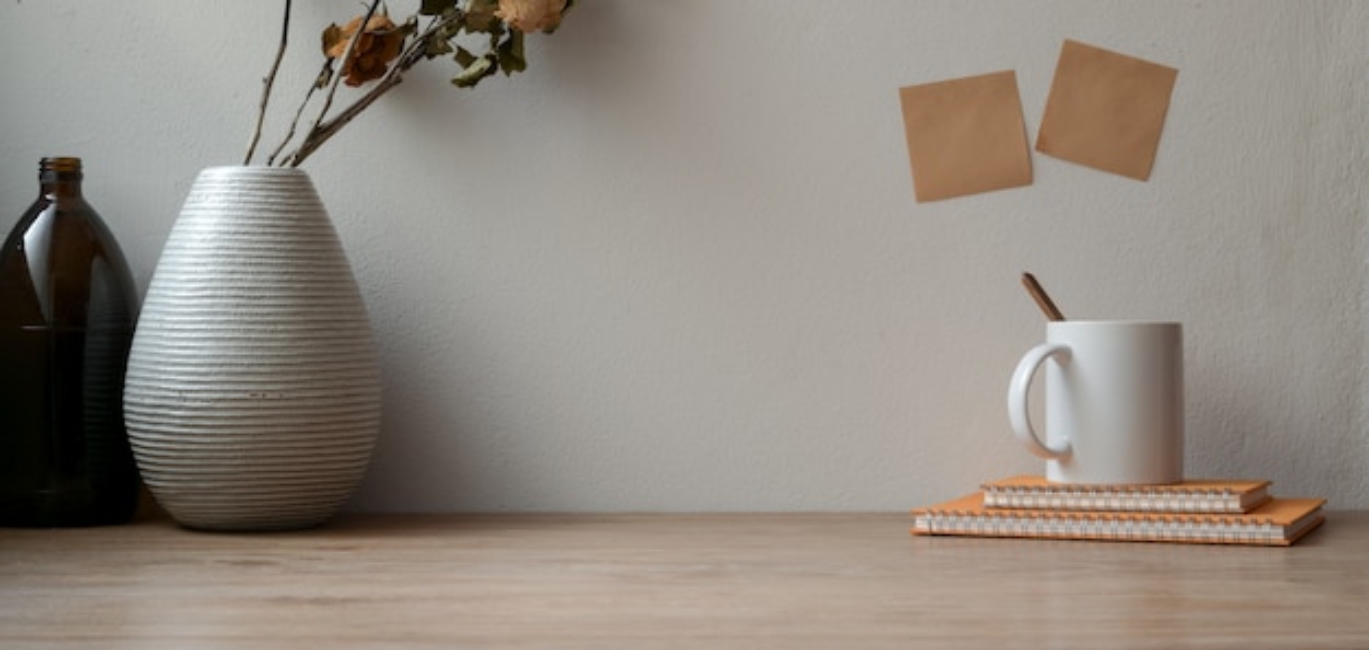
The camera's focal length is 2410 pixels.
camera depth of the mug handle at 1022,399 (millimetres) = 1379
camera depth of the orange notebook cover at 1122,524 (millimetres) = 1360
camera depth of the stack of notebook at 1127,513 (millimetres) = 1366
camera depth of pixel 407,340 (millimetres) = 1539
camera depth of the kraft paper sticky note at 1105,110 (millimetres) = 1498
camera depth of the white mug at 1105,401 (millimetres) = 1389
